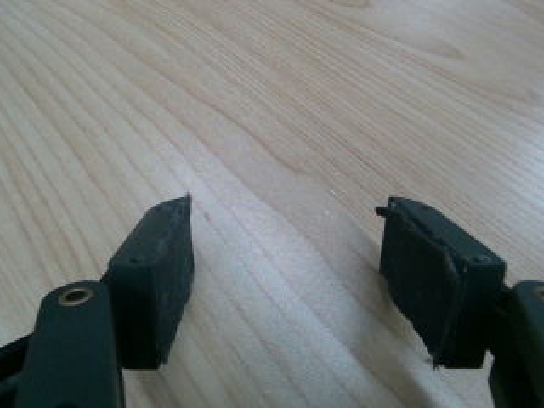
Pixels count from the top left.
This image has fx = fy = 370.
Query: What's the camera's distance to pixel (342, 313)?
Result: 0.103 m.
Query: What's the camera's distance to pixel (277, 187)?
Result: 0.124 m.
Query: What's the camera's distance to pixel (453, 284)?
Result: 0.067 m.
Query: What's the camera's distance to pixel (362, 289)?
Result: 0.107 m.
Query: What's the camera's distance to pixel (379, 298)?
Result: 0.105 m.
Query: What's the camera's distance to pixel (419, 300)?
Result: 0.078 m.
